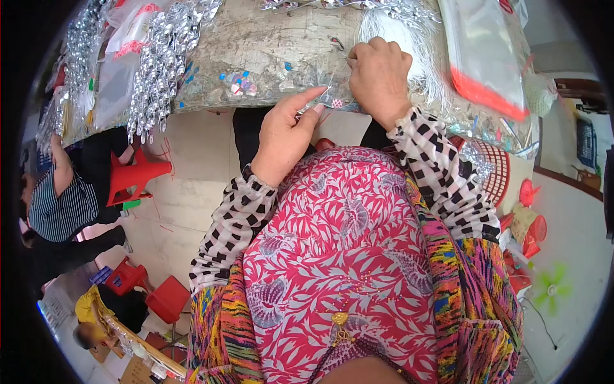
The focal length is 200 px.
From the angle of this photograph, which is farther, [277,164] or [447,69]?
[447,69]

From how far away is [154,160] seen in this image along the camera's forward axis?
1040 millimetres

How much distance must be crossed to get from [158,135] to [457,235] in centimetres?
162.6

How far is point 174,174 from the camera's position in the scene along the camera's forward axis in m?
1.077

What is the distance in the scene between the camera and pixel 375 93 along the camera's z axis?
0.212 metres

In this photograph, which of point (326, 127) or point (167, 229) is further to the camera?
point (167, 229)

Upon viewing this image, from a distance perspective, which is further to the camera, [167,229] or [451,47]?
[167,229]

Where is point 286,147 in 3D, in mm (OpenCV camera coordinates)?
(-40, -52, 219)

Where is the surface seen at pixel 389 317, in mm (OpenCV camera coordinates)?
(56, 103, 132)

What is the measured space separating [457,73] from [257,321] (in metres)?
0.446

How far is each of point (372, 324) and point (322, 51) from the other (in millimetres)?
353

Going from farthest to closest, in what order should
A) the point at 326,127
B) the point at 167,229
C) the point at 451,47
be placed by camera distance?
the point at 167,229, the point at 326,127, the point at 451,47

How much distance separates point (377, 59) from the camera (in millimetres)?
195

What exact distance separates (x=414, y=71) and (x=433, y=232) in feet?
0.842

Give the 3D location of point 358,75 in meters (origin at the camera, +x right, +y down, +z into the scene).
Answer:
(0.049, -0.151, 0.215)

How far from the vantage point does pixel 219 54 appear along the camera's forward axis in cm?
24.9

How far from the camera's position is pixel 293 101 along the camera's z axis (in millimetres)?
220

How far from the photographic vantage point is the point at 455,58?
8.71 inches

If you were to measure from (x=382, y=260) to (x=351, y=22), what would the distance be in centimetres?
35.6

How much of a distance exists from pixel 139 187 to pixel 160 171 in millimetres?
344

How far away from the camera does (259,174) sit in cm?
22.7

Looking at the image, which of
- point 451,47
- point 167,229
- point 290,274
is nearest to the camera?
point 290,274

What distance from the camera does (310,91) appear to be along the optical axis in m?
0.230
